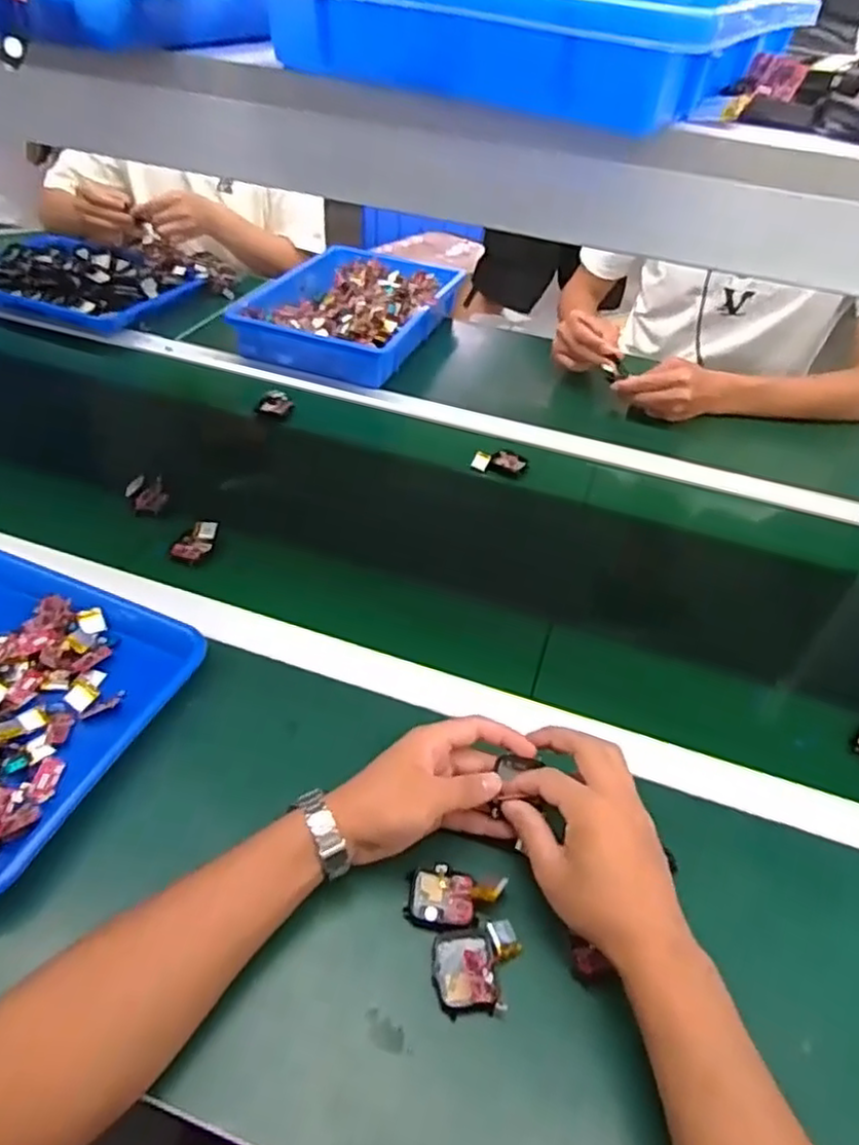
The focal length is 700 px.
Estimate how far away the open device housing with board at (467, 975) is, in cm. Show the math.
Opposite edges: (467, 932), (467, 1013)
Real span ≈ 5.1 cm
Span in the image = 1013 − 932 = 81 px
Depth = focal length × real span ÷ span in the image = 700 × 5.1 ÷ 81 = 44.1 cm
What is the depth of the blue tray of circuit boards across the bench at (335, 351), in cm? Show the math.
Opposite edges: (239, 298), (429, 337)
Real span ≈ 30.4 cm
Span in the image = √((429 − 239)² + (337 − 298)²) = 194 px
Depth = focal length × real span ÷ span in the image = 700 × 30.4 ÷ 194 = 109.7 cm
